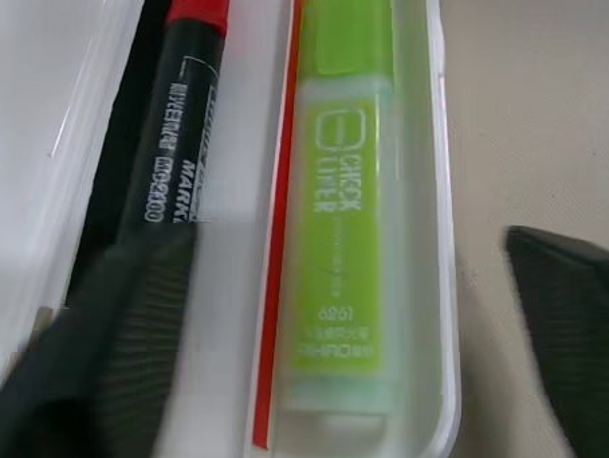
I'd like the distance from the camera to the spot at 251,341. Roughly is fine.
In camera coordinates, the spot at 251,341 has a depth of 11 cm.
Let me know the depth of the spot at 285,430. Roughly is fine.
The scene depth at the spot at 285,430 is 10 cm.
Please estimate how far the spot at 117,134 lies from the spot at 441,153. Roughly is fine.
The distance from the spot at 117,134 to the spot at 441,153 is 8 cm.
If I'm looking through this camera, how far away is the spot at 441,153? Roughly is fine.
Looking through the camera, the spot at 441,153 is about 12 cm away.
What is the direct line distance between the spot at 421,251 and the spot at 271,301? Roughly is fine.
distance from the spot at 421,251 to the spot at 271,301 is roughly 3 cm
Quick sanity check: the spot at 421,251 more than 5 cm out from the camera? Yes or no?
yes
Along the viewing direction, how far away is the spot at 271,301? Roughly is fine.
The spot at 271,301 has a depth from the camera of 11 cm.
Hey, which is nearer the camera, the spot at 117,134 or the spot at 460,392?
Weighing the spot at 117,134 against the spot at 460,392 for camera distance, the nearer is the spot at 460,392.
